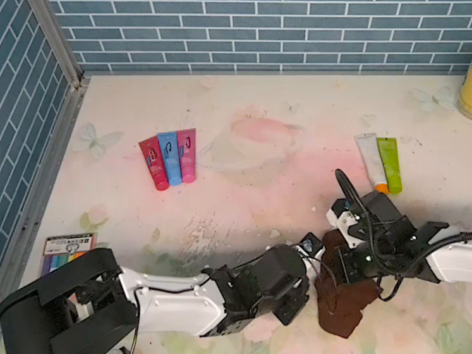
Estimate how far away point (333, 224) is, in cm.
85.7
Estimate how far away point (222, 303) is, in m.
0.616
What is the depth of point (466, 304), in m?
0.861
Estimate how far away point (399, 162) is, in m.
1.058
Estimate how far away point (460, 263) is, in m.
0.595
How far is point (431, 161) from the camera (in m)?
1.067
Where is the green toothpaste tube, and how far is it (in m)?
(389, 147), 1.078 m
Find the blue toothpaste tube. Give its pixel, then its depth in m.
(168, 140), 1.080 m
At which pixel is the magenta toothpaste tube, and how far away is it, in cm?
(186, 139), 108.1 cm
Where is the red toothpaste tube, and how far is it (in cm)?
(151, 150), 106.1 cm
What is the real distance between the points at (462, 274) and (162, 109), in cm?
80.7
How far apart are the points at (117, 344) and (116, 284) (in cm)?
6.0
